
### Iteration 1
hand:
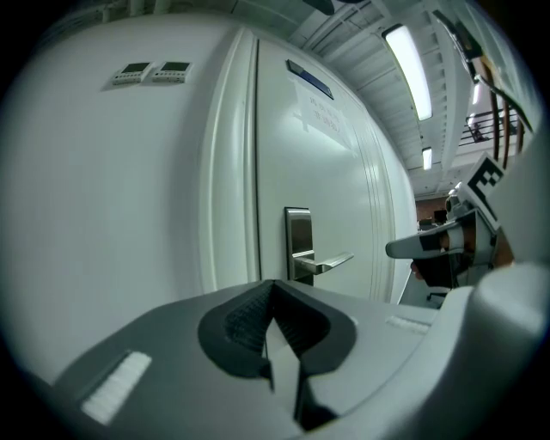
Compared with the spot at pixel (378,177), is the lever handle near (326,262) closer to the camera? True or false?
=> True
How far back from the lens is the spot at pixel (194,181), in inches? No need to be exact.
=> 7 inches
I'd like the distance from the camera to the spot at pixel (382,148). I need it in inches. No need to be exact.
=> 33 inches
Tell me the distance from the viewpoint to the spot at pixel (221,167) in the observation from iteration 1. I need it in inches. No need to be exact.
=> 8 inches
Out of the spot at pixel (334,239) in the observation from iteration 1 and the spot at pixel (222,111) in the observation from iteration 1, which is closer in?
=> The spot at pixel (222,111) in the observation from iteration 1

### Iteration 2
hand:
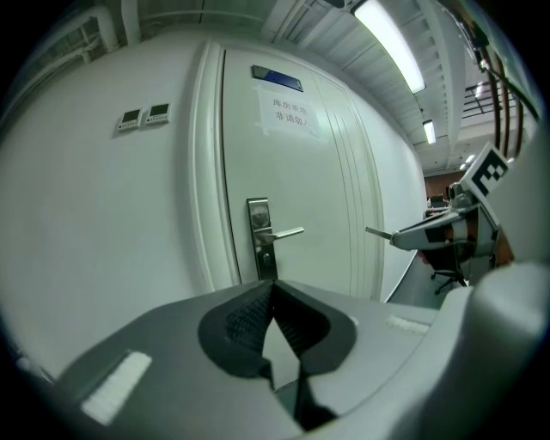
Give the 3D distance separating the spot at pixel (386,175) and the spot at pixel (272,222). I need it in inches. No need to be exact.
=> 43 inches
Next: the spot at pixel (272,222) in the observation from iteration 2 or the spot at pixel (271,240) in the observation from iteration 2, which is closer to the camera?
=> The spot at pixel (271,240) in the observation from iteration 2
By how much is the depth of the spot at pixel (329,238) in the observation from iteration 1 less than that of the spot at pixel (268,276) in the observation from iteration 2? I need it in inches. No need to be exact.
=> 3 inches
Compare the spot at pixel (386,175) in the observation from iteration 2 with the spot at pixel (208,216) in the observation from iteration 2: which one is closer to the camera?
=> The spot at pixel (208,216) in the observation from iteration 2
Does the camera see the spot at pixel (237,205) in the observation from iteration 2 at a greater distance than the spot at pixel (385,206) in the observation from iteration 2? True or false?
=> False
